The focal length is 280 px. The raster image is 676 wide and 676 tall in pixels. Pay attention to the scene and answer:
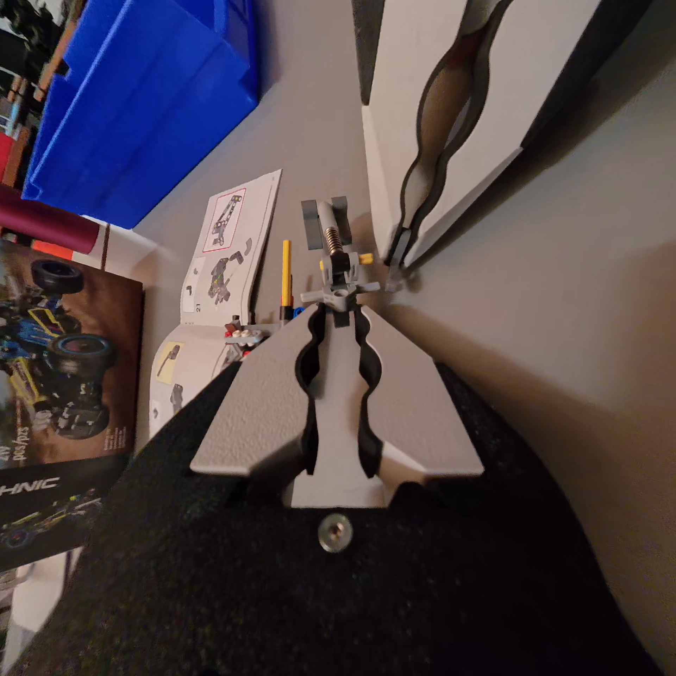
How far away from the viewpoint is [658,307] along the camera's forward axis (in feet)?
0.323

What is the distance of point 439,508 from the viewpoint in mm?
60

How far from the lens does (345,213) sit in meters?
0.151

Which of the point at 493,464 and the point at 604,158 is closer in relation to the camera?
the point at 493,464

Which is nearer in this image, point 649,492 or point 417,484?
point 417,484

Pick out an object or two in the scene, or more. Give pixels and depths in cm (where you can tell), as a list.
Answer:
- blue pin (298, 311)
- blue bin (139, 110): 25.8 cm
- part-built grey assembly (338, 270): 12.5 cm
- open booklet (234, 249): 24.3 cm
- grey worktop (314, 110): 22.6 cm

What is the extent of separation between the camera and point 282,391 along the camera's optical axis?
0.084m

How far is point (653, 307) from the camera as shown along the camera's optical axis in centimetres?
9.9

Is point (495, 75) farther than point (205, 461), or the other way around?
point (495, 75)

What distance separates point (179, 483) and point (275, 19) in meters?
0.425

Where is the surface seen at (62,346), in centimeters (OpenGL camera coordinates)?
(-24.8, -0.8, -25.5)

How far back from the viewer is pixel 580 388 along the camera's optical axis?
106mm

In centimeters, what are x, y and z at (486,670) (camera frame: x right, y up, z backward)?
(1.9, -4.3, -3.7)

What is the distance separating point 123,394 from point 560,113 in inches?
15.16

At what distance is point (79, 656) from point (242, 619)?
0.069 feet

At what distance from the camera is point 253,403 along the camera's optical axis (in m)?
0.080

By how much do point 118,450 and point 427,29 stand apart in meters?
0.359

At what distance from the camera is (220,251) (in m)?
0.254
